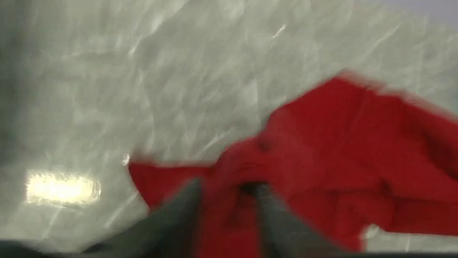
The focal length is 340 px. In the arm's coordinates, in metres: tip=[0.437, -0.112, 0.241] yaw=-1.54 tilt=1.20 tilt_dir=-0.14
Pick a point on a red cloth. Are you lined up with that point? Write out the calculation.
Red cloth: at (357, 157)
Spot straight below the gripper: (150, 218)
Offset right in the picture: about 0.235 m
Offset up in the picture: about 0.080 m
Picture right, in the arm's axes = (cos(yaw), sin(yaw)) = (cos(-1.54), sin(-1.54)) = (0.031, -1.000)
Picture up, in the arm's axes = (-sin(yaw), cos(yaw)) = (1.000, 0.031)
Move = offset right * picture right + offset up * picture up = 0.235 * (0.031, -1.000) + 0.080 * (1.000, 0.031) = (0.087, -0.233) m
Target = tip + move = (0.437, -0.112) + (0.087, -0.233) = (0.524, -0.345) m
Distance to move = sqrt(0.087^2 + (-0.233)^2) = 0.249 m
Lined up (within 0.02 m)? 0.249 >= 0.02, so no
